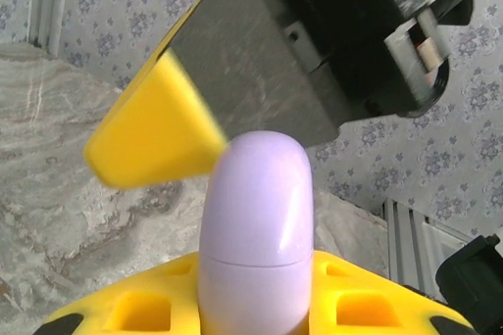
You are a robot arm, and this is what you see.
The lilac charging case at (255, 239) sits 0.03 metres from the gripper's fingertips.
